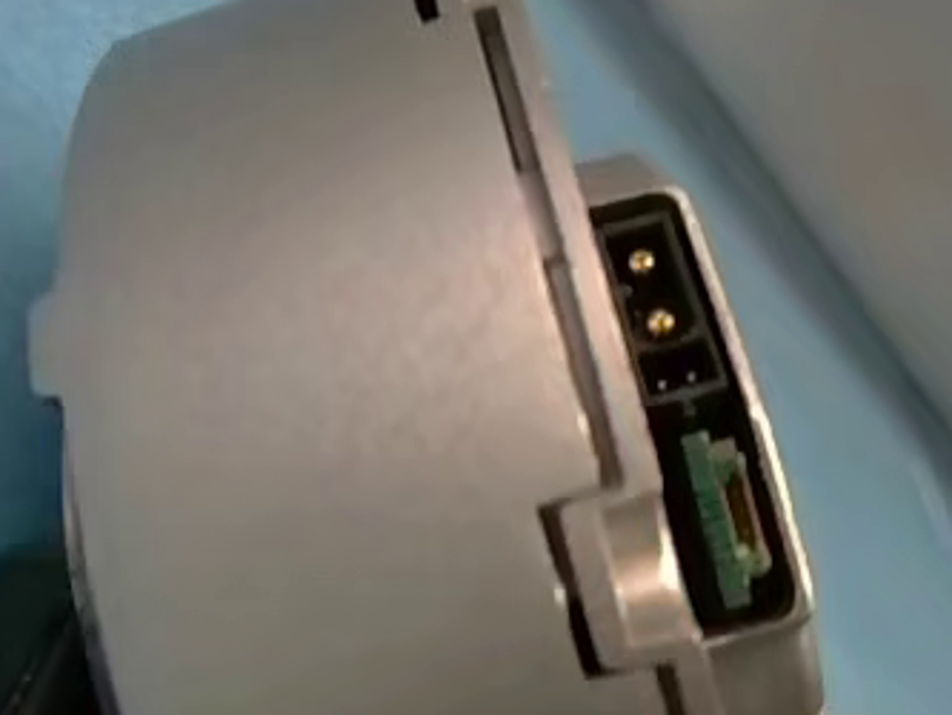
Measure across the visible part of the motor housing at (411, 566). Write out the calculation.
Actual size ≈ 5.0 cm
Opposite edges: (89, 652), (783, 469)
Apparent size = √((783 - 89)² + (652 - 469)²) = 718 px
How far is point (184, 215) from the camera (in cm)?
7.4
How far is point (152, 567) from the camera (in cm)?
6.6
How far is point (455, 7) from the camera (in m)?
0.082
